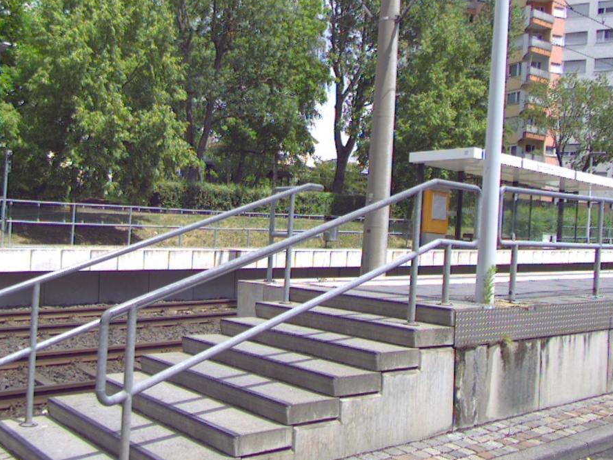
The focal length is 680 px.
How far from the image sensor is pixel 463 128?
36737 mm

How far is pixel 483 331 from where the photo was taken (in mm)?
5461

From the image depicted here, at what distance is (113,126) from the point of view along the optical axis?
1982 cm

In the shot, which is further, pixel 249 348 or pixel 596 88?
pixel 596 88

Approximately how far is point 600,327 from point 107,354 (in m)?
5.28

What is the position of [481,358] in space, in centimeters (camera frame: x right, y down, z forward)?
(129, 95, 550)

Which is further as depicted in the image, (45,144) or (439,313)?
(45,144)

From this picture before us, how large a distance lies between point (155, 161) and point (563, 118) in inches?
1995

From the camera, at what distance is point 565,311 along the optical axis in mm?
6448

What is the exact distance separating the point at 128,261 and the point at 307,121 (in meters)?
46.3

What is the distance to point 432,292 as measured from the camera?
591cm

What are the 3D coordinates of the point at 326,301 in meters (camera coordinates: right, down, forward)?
(0.14, 0.56, 5.63)

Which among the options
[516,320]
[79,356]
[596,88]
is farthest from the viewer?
[596,88]

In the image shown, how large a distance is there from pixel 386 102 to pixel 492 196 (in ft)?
25.4

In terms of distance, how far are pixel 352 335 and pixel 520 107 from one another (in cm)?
7505

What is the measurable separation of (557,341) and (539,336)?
271mm

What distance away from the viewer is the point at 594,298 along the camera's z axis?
6.69 meters

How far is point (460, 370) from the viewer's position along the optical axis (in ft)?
17.4

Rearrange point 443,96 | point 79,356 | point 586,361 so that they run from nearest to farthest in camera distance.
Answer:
point 586,361 < point 79,356 < point 443,96

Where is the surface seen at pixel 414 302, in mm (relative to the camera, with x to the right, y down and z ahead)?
(769, 519, 5293)

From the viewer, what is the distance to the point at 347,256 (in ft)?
58.3

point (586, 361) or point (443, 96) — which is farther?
point (443, 96)

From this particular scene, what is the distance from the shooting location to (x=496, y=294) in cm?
598
